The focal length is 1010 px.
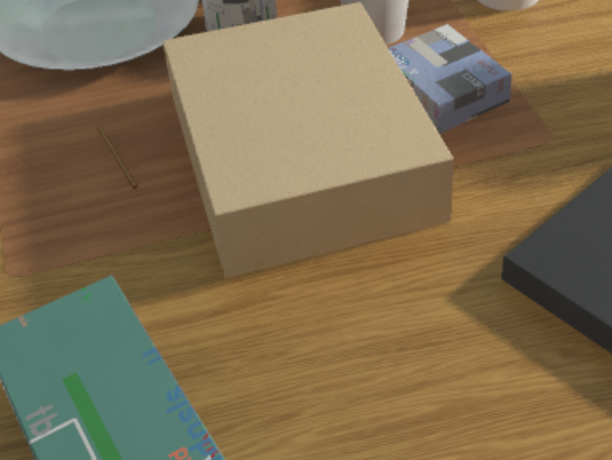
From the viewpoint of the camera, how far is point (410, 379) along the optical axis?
62.8 cm

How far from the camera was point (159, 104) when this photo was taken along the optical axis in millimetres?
835

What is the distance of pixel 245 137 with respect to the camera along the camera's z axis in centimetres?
70.4

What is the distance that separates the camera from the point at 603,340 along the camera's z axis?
0.628 m

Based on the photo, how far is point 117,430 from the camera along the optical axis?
0.535 m

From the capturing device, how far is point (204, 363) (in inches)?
25.50

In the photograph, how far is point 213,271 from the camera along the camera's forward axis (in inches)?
27.61

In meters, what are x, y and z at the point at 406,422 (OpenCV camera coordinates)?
(0.060, 0.113, 0.607)

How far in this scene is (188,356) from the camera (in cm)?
65.2

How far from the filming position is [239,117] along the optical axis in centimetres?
71.9

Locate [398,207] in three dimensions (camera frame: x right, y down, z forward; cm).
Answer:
(6.3, -1.5, 69.3)

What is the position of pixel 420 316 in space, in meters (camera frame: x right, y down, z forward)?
(0.075, 0.056, 0.661)
